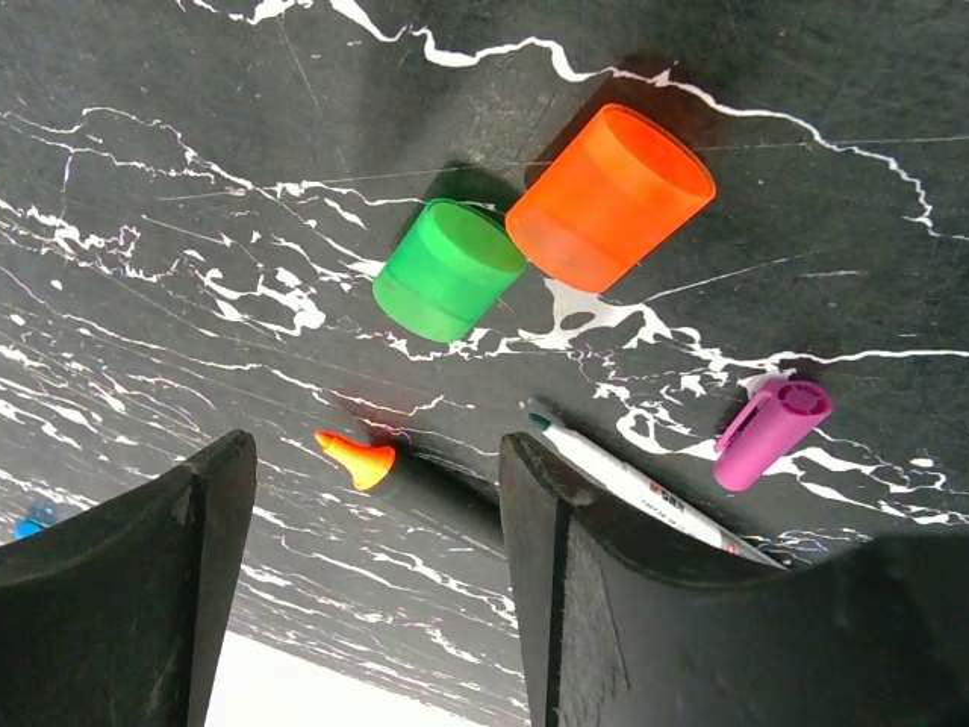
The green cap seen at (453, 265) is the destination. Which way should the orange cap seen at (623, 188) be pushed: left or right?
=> left
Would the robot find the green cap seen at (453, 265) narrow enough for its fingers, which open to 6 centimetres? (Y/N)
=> Y
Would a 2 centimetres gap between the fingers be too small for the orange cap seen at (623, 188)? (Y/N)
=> Y
